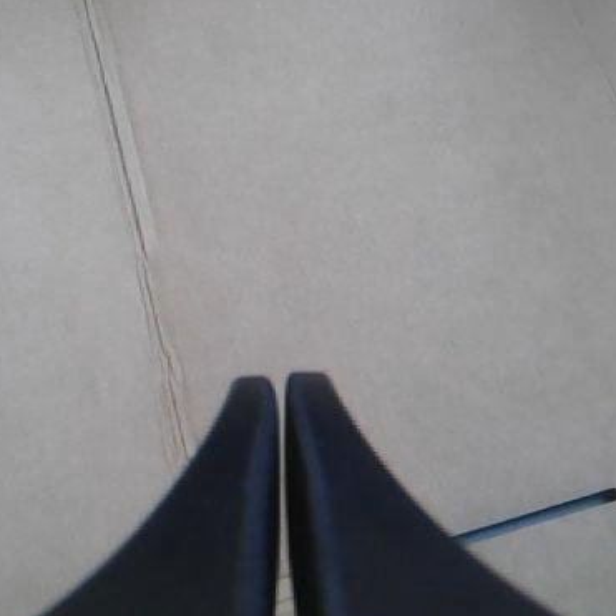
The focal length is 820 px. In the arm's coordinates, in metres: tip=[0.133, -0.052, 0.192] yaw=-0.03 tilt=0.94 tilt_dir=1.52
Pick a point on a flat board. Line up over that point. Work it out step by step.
Flat board: at (415, 178)
Where the gripper would land: (274, 612)
Error right in the picture ≈ 0.064 m
Error up in the picture ≈ 0.166 m
Picture right, in the arm's axes = (cos(yaw), sin(yaw)) = (cos(-0.03), sin(-0.03)) = (1.000, -0.030)
Picture up, in the arm's axes = (-sin(yaw), cos(yaw)) = (0.030, 1.000)
Move = error right · picture right + error up · picture up = 0.064 · (1.000, -0.030) + 0.166 · (0.030, 1.000) = (0.069, 0.164) m
New position = tip + move = (0.133, -0.052) + (0.069, 0.164) = (0.202, 0.112) m
Distance to move = √(0.069² + 0.164²) = 0.178 m
Lined up before moving (within 0.02 m)? 0.178 ≥ 0.02, so no
